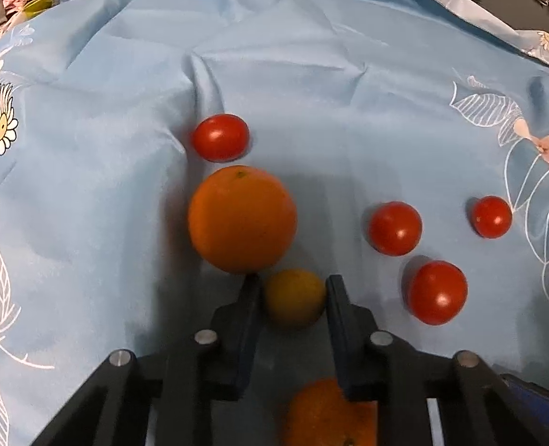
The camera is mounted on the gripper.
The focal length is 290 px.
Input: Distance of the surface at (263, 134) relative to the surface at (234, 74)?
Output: Somewhere around 4.4 cm.
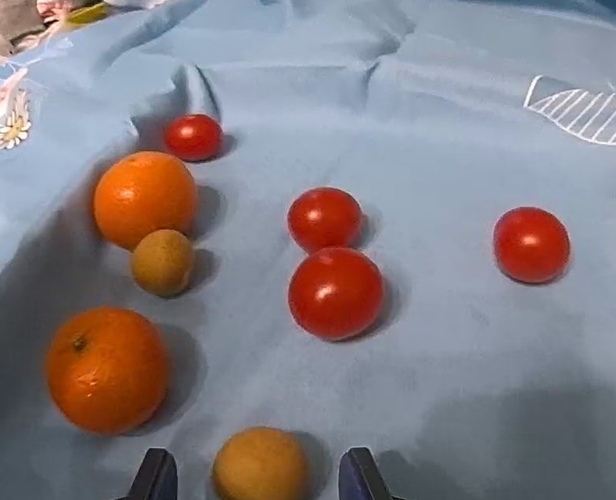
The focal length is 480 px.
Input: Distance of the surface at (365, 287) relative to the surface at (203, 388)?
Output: Somewhere around 6.4 cm.
